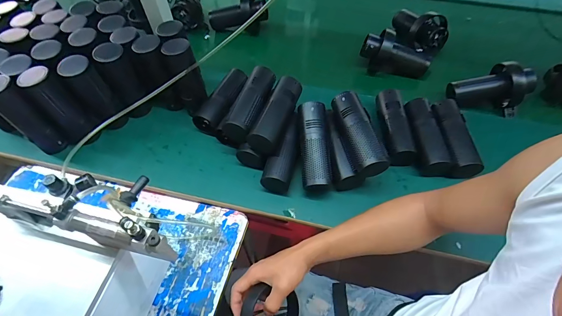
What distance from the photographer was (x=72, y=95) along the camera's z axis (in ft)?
1.888

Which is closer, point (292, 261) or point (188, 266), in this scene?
point (292, 261)

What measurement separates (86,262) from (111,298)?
56 mm

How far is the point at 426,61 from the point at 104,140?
0.756 meters

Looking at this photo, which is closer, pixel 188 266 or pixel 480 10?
pixel 188 266

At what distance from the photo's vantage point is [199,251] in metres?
0.536

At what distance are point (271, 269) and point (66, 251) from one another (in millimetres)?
271

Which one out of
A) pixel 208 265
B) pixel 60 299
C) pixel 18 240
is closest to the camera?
pixel 60 299

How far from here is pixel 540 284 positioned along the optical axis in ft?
0.808

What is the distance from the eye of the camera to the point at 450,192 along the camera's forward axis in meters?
0.455

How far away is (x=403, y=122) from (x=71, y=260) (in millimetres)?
587

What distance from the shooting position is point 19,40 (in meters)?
0.593

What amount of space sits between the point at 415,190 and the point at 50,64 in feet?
2.358

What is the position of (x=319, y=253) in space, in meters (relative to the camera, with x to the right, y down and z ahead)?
(0.059, 0.148, 0.471)

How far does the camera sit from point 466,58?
0.860m

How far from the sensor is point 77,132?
0.628m

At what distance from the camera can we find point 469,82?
2.232ft

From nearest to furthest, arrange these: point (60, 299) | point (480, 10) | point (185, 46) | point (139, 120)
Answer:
point (60, 299) → point (185, 46) → point (139, 120) → point (480, 10)

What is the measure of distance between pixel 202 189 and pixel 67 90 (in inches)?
12.11

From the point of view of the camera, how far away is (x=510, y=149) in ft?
2.298

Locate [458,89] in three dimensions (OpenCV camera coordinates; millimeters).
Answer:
(394, -152, 678)

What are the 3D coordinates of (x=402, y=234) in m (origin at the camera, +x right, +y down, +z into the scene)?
(0.189, 0.118, 0.473)

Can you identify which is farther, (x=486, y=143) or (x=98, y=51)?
(x=486, y=143)
